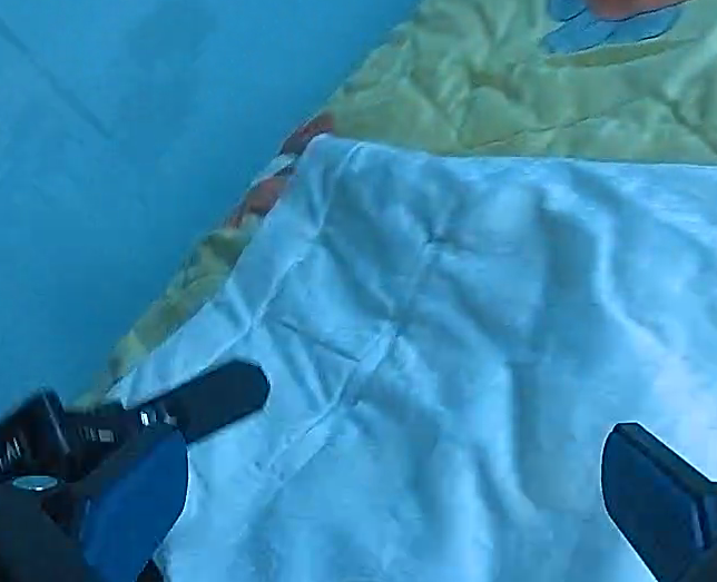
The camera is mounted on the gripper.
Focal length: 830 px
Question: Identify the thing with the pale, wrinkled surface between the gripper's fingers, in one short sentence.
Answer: It is a piece of quilted fabric, like a blanket.

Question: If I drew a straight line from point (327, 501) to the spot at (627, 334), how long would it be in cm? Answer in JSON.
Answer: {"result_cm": 11.1}

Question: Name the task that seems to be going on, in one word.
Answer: Folding

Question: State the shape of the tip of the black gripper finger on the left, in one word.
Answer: Rounded

